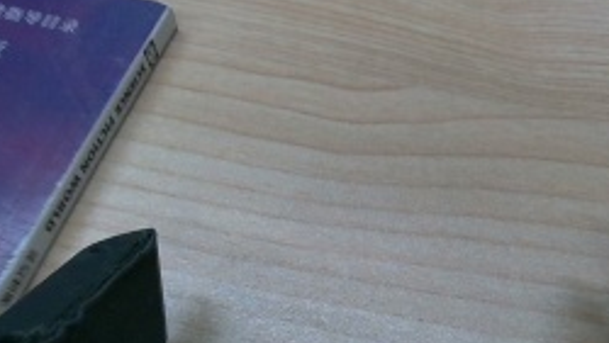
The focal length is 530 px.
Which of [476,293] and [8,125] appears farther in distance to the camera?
[8,125]

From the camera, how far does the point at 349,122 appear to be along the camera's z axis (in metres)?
0.124

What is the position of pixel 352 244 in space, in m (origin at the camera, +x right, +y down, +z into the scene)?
(0.010, 0.015, 0.108)

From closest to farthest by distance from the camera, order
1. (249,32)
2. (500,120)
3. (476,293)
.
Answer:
(476,293)
(500,120)
(249,32)

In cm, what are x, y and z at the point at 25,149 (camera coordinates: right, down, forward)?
(-5.9, -0.4, 11.8)

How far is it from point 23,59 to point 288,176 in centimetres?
7.0

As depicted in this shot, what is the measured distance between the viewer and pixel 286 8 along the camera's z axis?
0.476ft

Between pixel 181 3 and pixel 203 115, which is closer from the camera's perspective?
pixel 203 115

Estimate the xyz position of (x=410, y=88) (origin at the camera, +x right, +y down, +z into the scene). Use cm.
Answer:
(2.6, -2.0, 12.7)

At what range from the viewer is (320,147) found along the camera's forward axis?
0.397 ft

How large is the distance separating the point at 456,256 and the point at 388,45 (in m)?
0.059

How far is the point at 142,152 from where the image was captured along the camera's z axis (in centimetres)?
12.4

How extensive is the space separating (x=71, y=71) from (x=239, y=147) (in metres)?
0.043

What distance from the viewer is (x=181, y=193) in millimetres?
118

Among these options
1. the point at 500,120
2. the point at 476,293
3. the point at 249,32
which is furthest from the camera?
the point at 249,32

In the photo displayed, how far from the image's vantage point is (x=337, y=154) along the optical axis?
4.71 inches

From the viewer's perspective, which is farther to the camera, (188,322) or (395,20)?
(395,20)

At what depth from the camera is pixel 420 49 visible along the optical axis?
5.25 inches

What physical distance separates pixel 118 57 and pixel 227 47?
26mm

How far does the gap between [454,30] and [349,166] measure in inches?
1.91

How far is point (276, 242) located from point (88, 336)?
0.159ft

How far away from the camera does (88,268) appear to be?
7.6 centimetres

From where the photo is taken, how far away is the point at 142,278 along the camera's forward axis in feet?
0.268
